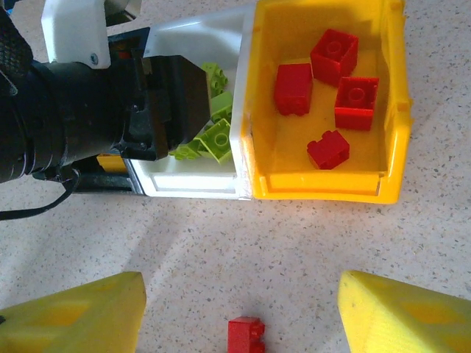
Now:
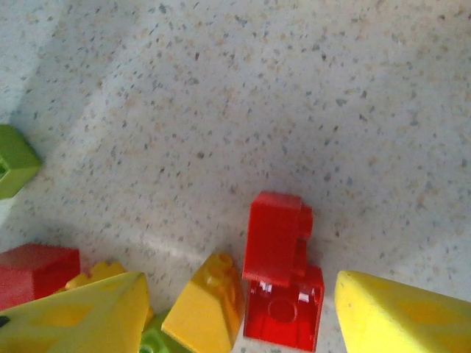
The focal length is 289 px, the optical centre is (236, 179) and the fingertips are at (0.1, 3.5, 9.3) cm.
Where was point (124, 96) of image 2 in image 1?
[171, 271]
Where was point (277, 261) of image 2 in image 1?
out of view
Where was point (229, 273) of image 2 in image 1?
out of view
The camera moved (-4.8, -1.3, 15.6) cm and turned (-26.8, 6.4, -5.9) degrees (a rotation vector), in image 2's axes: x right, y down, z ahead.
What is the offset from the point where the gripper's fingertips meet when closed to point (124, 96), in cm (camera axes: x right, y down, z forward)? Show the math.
Match in image 1: (171, 271)
Lens distortion: small, but the parallax is too slight for a reliable depth
Depth ≈ 15.2 cm
Right of the camera = (x - centre x) × depth / focal length = (124 - 236) × 15.2 / 289 = -5.9 cm
Down from the camera = (y - centre y) × depth / focal length = (96 - 179) × 15.2 / 289 = -4.4 cm
Offset = (right, down, depth) - fingertips = (-5.9, -4.4, 15.2) - (0.1, 3.5, 9.3) = (-6.0, -7.9, 5.9) cm
Is that point where the fingertips would close? no
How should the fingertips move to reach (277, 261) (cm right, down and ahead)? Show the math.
Match in image 1: out of view, so can't triangulate
Depth ≈ 11.2 cm
Right of the camera = (x - centre x) × depth / focal length = (277 - 236) × 11.2 / 289 = 1.6 cm
Down from the camera = (y - centre y) × depth / focal length = (261 - 179) × 11.2 / 289 = 3.2 cm
Offset = (right, down, depth) - fingertips = (1.6, 3.2, 11.2) - (0.1, 3.5, 9.3) = (1.5, -0.3, 1.9) cm
Is that point where the fingertips would close? no
